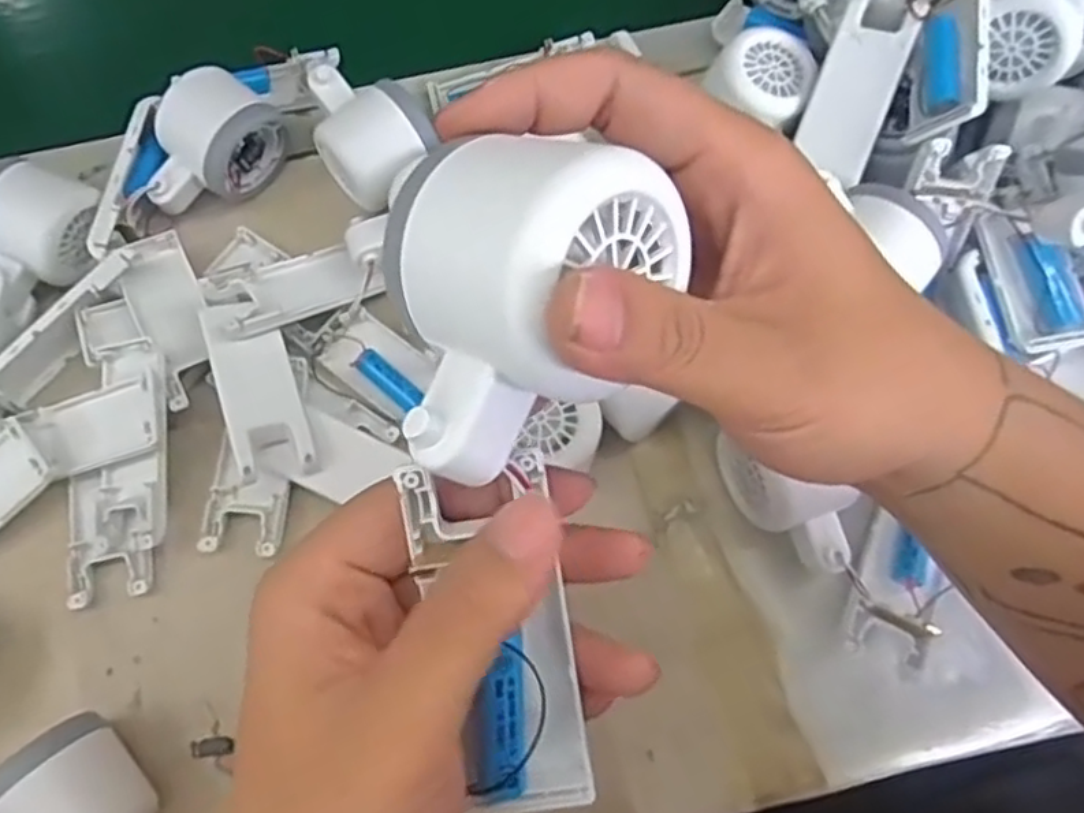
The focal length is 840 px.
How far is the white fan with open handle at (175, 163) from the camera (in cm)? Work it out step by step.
Edge pixels: (89, 228), (288, 149)
True size ≈ 12.3 cm
Size in the image = sqrt((288 - 89)^2 + (228 - 149)^2) = 214 px
Depth = focal length * true size / size in the image = 840 * 12.3 / 214 = 48.3 cm
